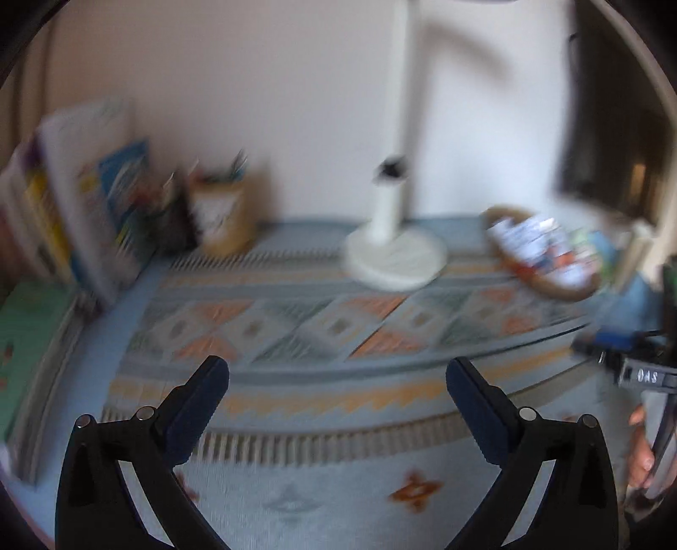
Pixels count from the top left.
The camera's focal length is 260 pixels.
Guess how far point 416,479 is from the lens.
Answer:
16.8 cm
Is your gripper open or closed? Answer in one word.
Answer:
Open
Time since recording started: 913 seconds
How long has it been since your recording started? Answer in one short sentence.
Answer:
It has been 913 seconds since the recording started.
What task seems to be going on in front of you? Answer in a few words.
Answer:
Unclear; perhaps tidying a desk
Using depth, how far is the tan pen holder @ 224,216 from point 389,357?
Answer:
27.5 cm
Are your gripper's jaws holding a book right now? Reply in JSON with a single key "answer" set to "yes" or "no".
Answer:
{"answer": "no"}
